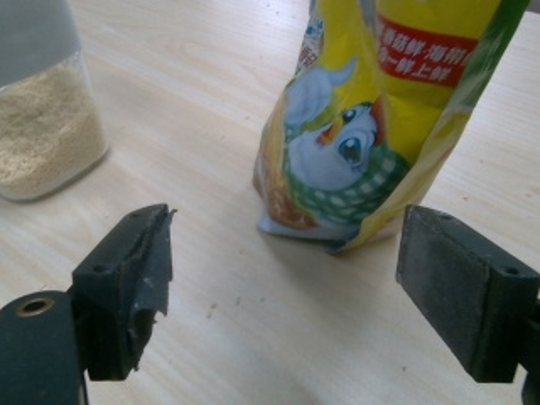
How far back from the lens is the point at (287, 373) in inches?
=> 5.8
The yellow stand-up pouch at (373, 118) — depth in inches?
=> 4.6
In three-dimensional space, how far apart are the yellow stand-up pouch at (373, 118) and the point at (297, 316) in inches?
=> 3.6
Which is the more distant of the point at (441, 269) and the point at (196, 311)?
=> point at (196, 311)
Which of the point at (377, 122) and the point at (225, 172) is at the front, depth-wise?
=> point at (377, 122)
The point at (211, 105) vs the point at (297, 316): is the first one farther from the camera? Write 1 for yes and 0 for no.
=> 1
